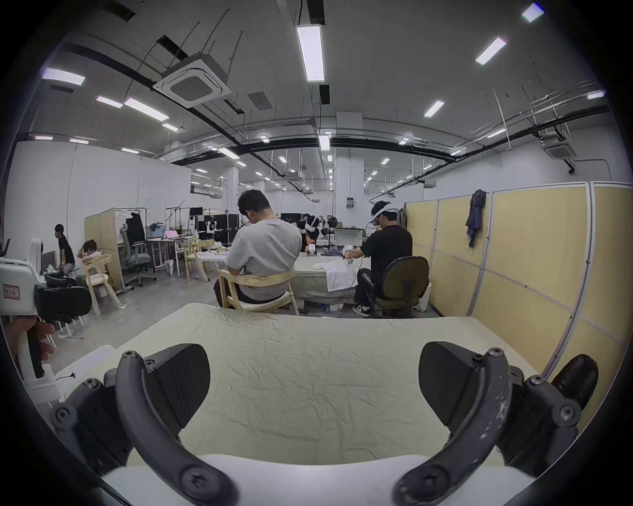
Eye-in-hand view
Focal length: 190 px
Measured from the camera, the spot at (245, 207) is 3.7 ft away.
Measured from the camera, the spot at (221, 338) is 2.6 ft away.
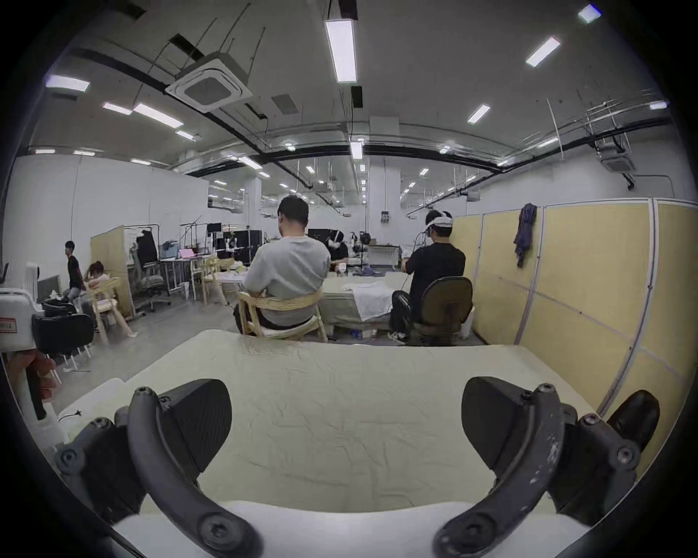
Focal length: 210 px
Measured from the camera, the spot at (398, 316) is 6.1 ft away.
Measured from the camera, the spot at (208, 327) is 6.8 ft away.
